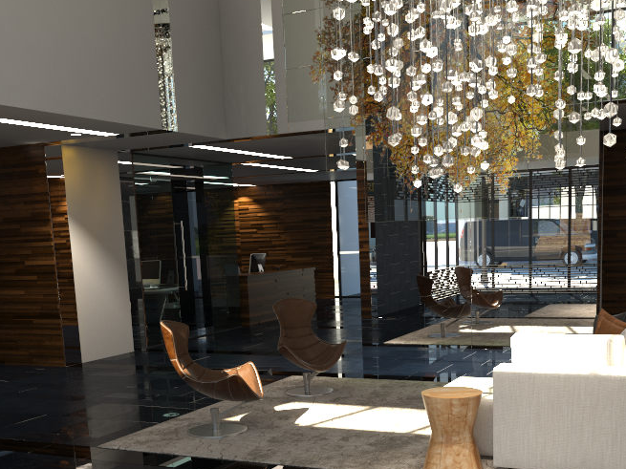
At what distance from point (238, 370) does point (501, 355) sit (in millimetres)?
3833

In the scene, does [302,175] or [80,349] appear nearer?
[80,349]

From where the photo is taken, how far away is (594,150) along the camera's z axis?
8952 millimetres

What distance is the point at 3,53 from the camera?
25.6ft

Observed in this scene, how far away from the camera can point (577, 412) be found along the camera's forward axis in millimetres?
4847

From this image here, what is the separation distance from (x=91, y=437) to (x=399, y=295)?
14.9 feet

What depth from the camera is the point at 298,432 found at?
21.0ft

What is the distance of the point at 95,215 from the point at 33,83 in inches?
136

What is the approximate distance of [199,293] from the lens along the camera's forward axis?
1336cm

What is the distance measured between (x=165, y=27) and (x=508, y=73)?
727cm

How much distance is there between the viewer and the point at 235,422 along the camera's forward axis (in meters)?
6.85

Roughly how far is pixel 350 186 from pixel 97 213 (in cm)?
967

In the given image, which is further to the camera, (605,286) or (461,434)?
(605,286)

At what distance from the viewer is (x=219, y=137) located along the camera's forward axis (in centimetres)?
1085

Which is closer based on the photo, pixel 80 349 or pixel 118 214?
pixel 80 349

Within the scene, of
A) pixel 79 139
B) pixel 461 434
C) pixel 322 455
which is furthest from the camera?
pixel 79 139

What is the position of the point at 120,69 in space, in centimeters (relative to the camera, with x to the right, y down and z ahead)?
(-203, -170, 923)

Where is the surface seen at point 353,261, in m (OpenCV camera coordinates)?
(0.98, 0.67, 20.22)

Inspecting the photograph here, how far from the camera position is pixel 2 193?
10.9 metres

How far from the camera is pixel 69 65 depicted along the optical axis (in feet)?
28.0

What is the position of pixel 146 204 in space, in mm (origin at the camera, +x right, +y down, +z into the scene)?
(-2414, -399, 12314)

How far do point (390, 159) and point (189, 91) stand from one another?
279cm

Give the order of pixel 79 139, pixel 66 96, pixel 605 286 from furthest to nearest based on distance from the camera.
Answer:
pixel 605 286
pixel 79 139
pixel 66 96
